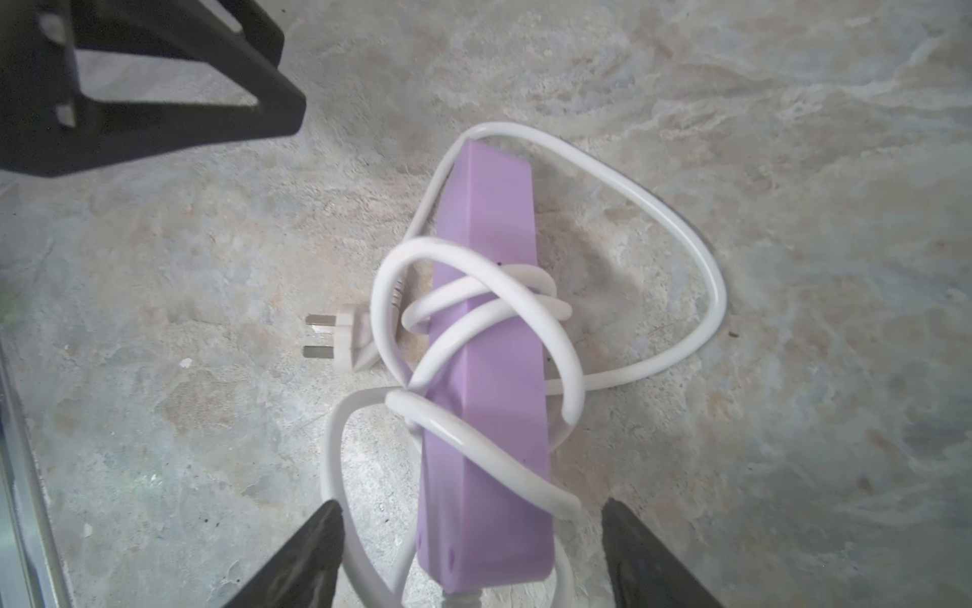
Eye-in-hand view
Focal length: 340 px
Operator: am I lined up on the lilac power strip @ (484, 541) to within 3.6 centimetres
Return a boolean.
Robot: True
